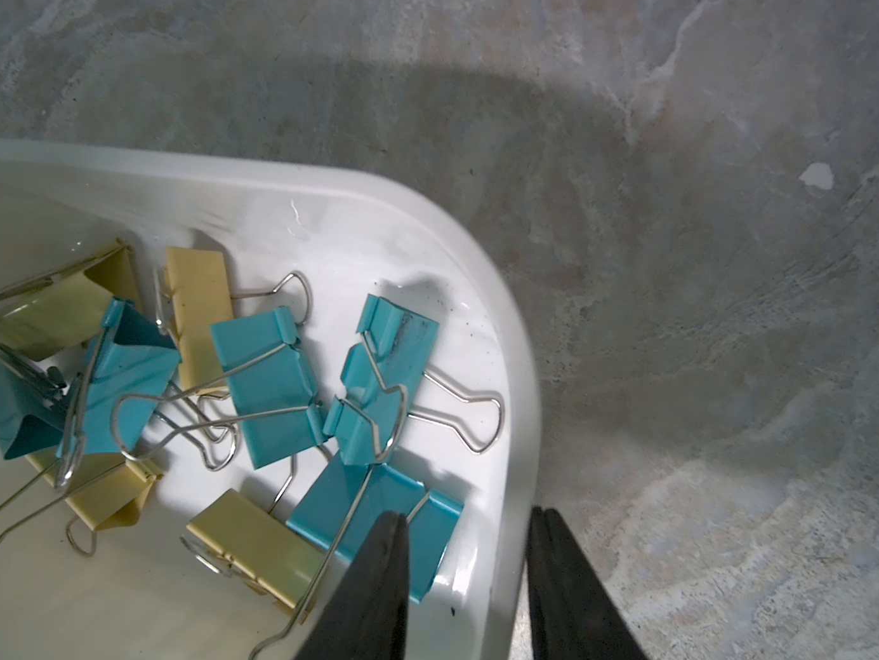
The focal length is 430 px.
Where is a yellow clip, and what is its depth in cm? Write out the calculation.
Pixel: (52, 315)
Opposite edges: (51, 282), (88, 339)
Size in the image = √((88 − 51)² + (339 − 282)²) = 68 px
Physical size ≈ 2.9 cm
Distance = focal length × physical size ÷ size in the image = 430 × 2.9 ÷ 68 = 18.3 cm
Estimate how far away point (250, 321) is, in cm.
16.7
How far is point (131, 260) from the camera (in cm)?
18.6
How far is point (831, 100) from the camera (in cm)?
13.5
